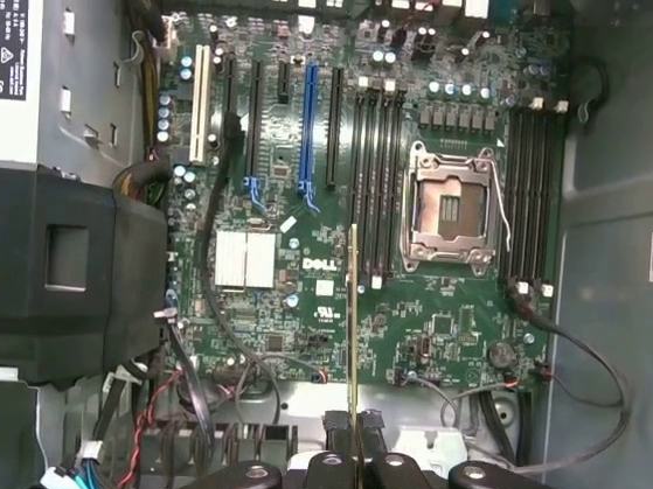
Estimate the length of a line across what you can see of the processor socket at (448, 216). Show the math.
Real size ~ 8.4 cm
Edges: (446, 262), (453, 155)
Size in pixels = sqrt((453 - 446)**2 + (262 - 155)**2) = 107 px
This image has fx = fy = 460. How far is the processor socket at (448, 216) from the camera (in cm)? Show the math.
Depth = focal length * real size / size in pixels = 460 * 8.4 / 107 = 36.1 cm
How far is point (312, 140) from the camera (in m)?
0.356
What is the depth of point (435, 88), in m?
0.356
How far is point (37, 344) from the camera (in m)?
0.217
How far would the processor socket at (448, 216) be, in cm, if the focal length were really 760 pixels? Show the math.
Depth = focal length * real size / size in pixels = 760 * 8.4 / 107 = 59.7 cm
